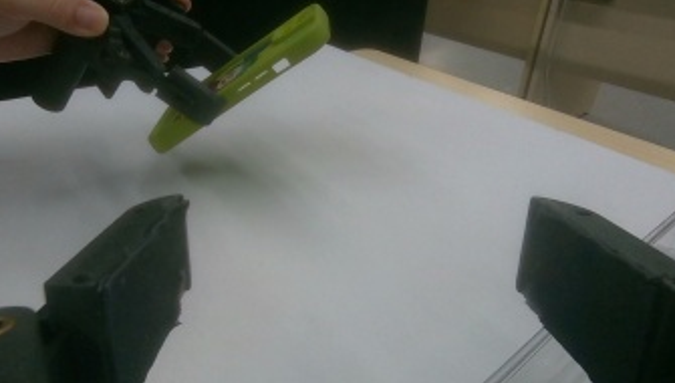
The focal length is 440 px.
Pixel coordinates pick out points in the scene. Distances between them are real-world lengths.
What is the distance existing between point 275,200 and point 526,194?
0.625 ft

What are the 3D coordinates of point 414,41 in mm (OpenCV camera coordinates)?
(269, -531, 1562)

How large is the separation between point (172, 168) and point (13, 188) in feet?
0.397

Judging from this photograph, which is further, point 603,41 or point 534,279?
point 603,41

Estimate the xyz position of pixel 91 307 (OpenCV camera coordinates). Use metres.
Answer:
(-0.035, 0.016, 0.060)

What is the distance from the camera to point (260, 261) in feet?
0.884

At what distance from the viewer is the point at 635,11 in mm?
1422

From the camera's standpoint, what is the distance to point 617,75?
153.4 centimetres

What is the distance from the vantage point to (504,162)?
1.251 feet

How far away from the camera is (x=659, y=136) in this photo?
1985mm

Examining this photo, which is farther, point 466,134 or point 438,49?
point 438,49

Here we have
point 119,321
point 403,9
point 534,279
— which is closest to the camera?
point 119,321

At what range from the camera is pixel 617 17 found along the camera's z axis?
1.466 m

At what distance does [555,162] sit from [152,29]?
0.344m

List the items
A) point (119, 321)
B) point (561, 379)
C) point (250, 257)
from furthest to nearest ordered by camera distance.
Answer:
point (250, 257), point (561, 379), point (119, 321)

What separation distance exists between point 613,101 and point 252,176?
2273mm

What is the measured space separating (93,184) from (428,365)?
0.281 m

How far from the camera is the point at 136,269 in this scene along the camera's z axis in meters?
0.069

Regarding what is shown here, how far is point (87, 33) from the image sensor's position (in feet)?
0.795

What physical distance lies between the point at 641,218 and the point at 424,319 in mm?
193

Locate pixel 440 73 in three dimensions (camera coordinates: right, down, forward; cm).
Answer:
(14.6, -16.9, 63.4)

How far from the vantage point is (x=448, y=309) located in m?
0.242

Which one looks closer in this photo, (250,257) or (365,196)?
(250,257)
